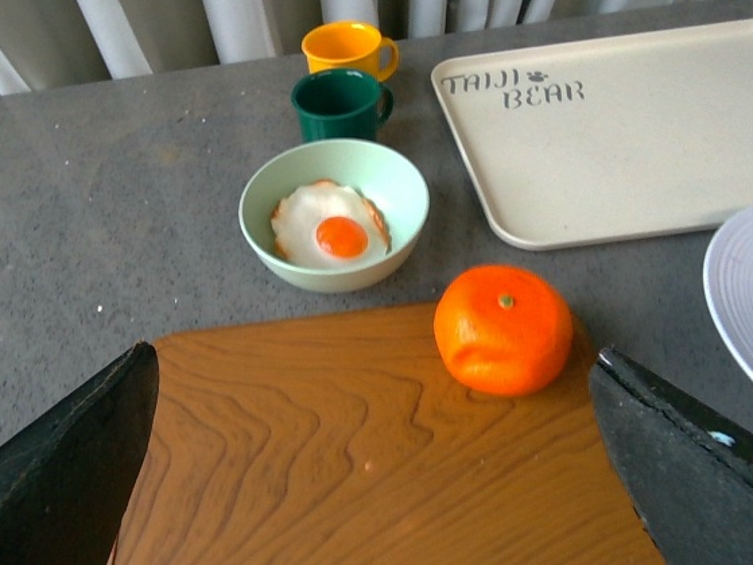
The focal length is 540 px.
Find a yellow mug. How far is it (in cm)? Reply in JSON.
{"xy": [338, 45], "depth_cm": 53.9}
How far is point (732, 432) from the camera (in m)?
0.073
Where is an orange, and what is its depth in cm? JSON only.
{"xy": [503, 325], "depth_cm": 27.6}
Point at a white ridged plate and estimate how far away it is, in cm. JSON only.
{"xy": [728, 275], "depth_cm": 32.6}
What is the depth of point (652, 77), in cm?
52.6
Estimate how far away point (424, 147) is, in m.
0.489
